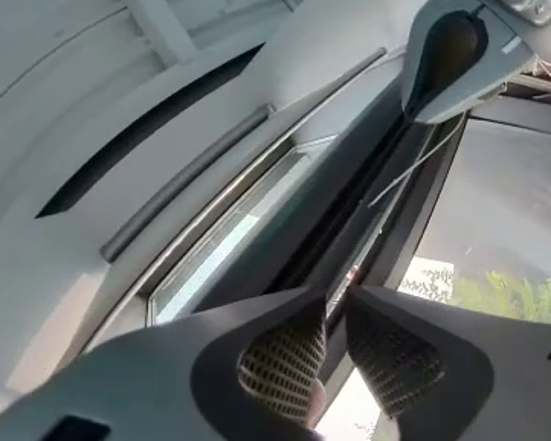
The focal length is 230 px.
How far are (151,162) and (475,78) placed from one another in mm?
867

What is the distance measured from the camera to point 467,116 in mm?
273

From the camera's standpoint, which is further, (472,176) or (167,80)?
(167,80)

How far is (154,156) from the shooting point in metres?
0.763

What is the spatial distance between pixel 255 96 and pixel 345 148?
2.576 ft

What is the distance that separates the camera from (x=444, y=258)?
0.196 m

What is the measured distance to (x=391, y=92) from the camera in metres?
0.228

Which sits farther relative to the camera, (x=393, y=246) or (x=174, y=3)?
(x=174, y=3)

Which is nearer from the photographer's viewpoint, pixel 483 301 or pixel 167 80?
pixel 483 301

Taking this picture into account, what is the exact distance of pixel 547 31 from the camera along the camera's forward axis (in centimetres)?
3.9

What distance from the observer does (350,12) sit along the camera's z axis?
1.151 ft

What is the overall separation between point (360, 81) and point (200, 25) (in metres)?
1.051

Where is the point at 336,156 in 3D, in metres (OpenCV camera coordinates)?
(0.054, -0.058, 0.201)

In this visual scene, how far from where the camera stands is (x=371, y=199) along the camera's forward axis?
17.3 cm

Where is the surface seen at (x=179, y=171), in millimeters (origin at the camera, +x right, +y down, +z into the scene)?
(-332, -155, 796)

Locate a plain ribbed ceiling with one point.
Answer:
(0,41)

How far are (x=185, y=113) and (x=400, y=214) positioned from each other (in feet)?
2.689

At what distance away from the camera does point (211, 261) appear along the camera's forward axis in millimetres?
733
